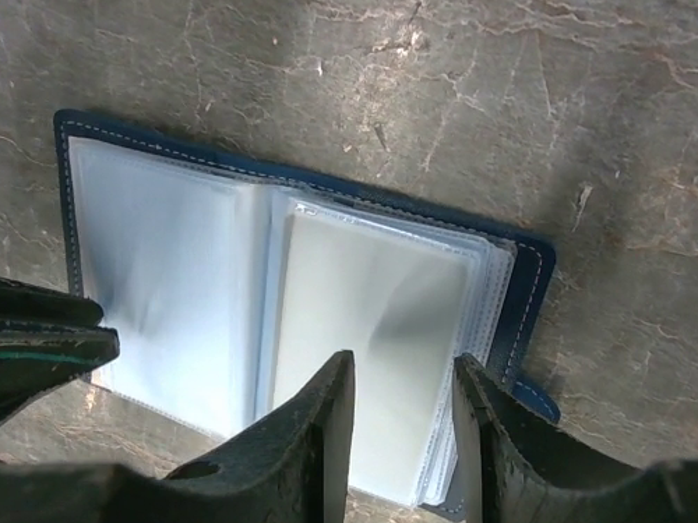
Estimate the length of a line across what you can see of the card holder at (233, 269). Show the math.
Real span ≈ 15.9 cm
Edge pixels: (67, 243), (515, 383)
Span in the image = sqrt((515 - 67)^2 + (383 - 243)^2) = 469 px
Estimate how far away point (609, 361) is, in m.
0.157
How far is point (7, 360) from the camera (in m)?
0.153
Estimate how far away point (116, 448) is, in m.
0.232
